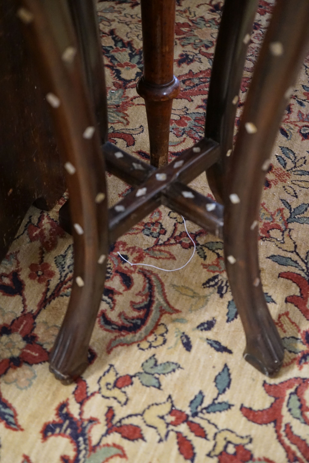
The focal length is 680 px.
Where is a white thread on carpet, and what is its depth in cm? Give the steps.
Pixel: (164, 269)
Endpoints: (131, 265), (196, 247)
Size in the image = sqrt((196 - 131)**2 + (265 - 247)**2) = 67 px
Physical size ~ 10.2 cm
Distance from the camera = focal length * physical size / size in the image = 680 * 10.2 / 67 = 103.5 cm
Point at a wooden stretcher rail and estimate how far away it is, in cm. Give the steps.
Pixel: (163, 188)
Endpoints: (109, 209), (222, 206)
Size in the image = sqrt((222 - 109)**2 + (209 - 206)**2) = 113 px
Physical size ~ 14.8 cm
Distance from the camera = focal length * physical size / size in the image = 680 * 14.8 / 113 = 89.1 cm
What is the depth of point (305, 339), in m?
0.951
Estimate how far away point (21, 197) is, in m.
1.037
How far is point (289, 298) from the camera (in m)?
0.996
